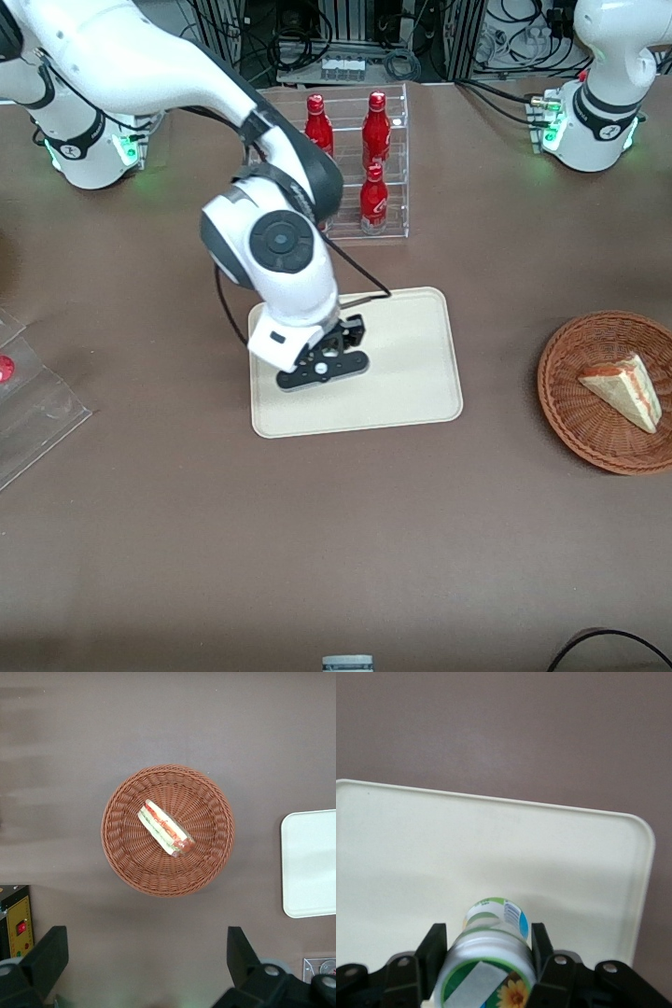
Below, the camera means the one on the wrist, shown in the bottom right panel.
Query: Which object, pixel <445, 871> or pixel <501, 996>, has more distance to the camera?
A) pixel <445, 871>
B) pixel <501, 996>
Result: A)
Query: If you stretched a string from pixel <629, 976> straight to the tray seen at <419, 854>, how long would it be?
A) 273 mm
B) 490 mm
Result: A)
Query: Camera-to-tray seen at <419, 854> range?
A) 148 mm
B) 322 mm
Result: B)
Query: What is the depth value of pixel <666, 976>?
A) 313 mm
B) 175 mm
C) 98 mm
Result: A)
